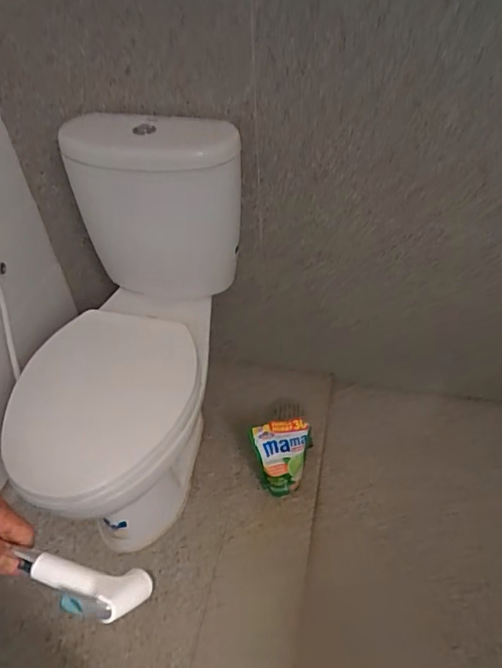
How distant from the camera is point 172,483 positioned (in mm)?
1253

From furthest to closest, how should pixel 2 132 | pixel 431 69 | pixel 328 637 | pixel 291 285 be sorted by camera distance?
pixel 291 285 > pixel 2 132 > pixel 328 637 > pixel 431 69

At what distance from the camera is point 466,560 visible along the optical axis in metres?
1.170

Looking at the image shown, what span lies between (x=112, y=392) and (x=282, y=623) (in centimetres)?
60.7

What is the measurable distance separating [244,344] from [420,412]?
55.6 centimetres

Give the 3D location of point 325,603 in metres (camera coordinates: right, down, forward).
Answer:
(0.162, 0.589, 1.107)

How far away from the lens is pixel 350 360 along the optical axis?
1542mm

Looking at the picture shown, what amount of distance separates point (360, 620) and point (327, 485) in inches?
12.55

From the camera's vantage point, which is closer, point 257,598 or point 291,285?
point 257,598

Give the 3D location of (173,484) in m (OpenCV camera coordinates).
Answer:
(-0.191, 0.372, 1.258)

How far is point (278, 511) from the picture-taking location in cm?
125.8

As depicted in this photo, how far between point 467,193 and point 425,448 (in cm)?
69.2

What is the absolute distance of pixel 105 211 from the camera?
44.60 inches

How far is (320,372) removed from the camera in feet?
5.111

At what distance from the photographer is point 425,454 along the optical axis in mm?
1385

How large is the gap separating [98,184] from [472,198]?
79.7 cm

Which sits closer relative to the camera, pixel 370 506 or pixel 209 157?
pixel 209 157

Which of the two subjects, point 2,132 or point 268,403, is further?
point 268,403

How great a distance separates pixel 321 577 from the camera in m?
1.146

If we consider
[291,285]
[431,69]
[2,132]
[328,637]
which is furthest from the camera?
[291,285]

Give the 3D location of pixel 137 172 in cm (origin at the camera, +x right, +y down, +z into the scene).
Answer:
(-22.4, -32.0, 100.2)

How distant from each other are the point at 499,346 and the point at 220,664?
40.74 inches

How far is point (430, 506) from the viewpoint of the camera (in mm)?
1271
